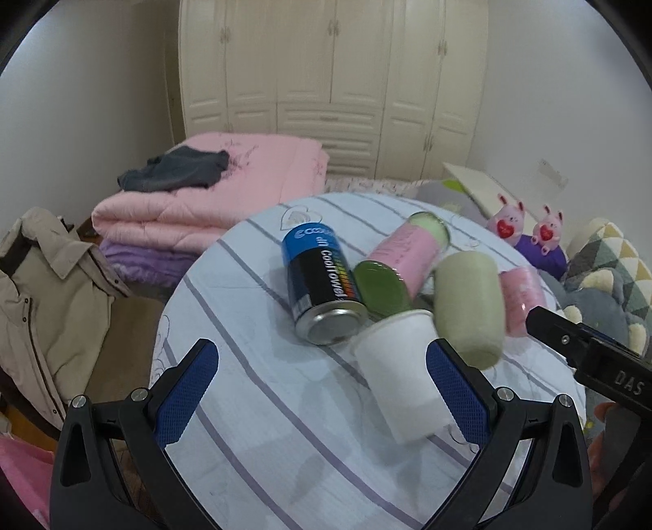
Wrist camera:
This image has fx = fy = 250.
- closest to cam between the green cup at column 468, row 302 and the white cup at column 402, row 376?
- Should be the white cup.
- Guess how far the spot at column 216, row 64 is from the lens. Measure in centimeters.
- Somewhere near 128.7cm.
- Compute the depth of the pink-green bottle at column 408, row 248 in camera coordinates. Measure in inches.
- Close to 9.3in.
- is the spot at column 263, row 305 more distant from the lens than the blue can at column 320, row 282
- yes
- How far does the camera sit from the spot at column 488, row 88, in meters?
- Somewhere near 1.200m.
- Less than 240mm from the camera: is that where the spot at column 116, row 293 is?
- no
